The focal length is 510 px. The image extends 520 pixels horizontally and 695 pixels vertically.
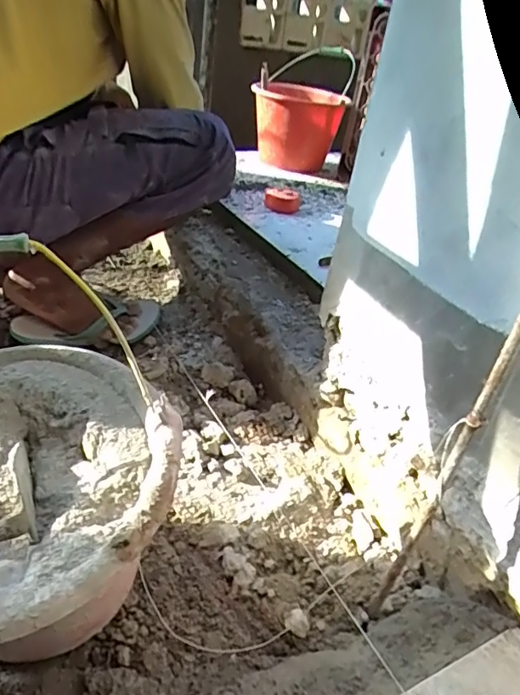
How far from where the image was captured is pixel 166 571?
1.882 feet

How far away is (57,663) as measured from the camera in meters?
0.487

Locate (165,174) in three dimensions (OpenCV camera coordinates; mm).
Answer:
(-146, -265, 794)

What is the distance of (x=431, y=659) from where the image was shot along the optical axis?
48.3 centimetres

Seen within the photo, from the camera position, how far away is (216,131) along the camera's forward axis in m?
0.790

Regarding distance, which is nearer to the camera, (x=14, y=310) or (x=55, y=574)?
(x=55, y=574)

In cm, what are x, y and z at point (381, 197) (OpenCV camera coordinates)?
(13.6, -16.7, 57.5)

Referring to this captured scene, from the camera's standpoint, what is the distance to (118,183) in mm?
801

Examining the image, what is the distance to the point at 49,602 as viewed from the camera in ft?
1.121

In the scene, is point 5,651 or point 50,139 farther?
point 50,139

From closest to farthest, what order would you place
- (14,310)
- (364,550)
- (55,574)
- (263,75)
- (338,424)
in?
1. (55,574)
2. (364,550)
3. (338,424)
4. (14,310)
5. (263,75)

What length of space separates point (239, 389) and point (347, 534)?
0.949 feet

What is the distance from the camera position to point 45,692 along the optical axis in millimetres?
460

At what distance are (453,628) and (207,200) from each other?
67.0 cm

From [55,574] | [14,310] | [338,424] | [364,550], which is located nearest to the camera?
[55,574]

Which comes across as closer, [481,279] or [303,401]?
[481,279]

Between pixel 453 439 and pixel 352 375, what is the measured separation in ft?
0.785

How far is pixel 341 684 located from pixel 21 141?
77.5 cm

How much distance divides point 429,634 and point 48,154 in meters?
0.763

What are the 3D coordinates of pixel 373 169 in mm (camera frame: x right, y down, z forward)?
(126, -197, 573)

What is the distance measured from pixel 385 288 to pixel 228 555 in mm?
354

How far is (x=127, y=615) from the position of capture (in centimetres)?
52.4

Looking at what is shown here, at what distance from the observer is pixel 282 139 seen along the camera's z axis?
57.39 inches
